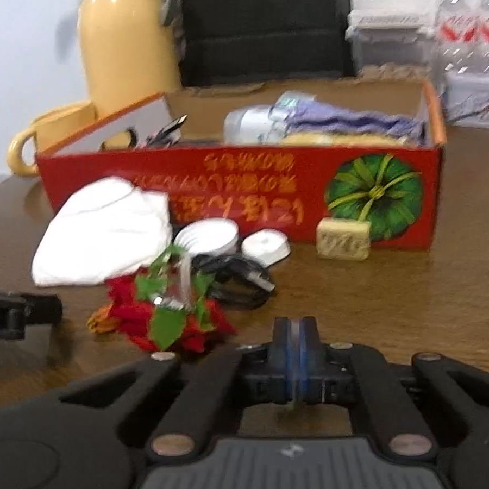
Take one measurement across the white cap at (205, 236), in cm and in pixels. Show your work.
Physical span ≈ 4.4 cm
Endpoints: (173, 241), (238, 233)
Span in pixels = √((238 - 173)² + (241 - 233)²) = 65 px
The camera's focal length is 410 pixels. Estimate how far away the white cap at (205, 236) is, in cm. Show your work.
Distance = focal length · physical span / span in pixels = 410 · 4.4 / 65 = 27.8 cm
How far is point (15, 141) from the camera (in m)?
0.423
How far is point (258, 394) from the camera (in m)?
0.090
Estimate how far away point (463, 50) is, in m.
0.517
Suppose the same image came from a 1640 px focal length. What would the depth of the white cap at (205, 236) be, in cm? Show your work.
Distance = focal length · physical span / span in pixels = 1640 · 4.4 / 65 = 111.0 cm
